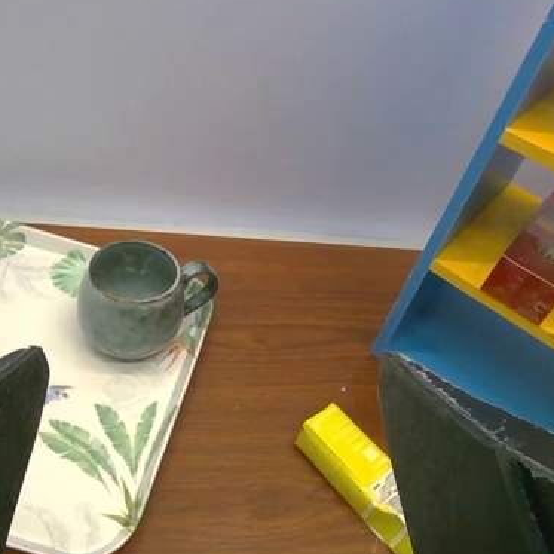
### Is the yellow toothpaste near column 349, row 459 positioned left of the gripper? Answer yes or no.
no

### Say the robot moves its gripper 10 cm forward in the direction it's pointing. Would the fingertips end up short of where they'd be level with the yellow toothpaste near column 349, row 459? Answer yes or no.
yes

